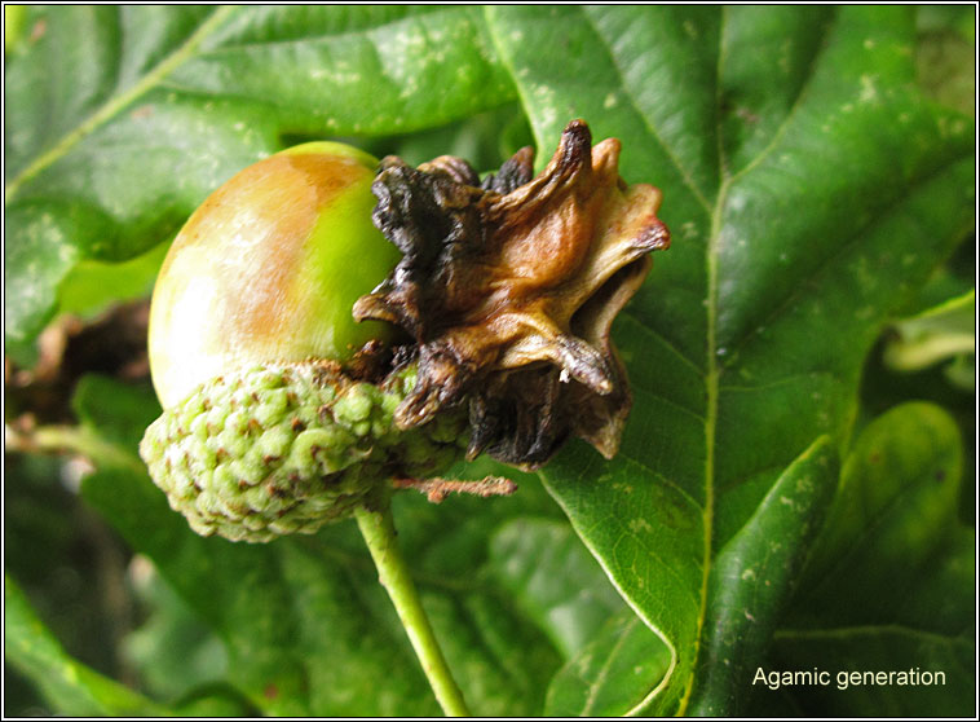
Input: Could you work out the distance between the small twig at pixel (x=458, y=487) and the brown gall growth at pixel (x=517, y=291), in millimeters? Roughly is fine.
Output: 11 mm
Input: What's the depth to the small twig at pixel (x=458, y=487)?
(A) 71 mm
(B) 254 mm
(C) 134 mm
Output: A
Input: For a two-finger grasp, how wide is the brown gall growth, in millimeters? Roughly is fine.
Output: 16 mm
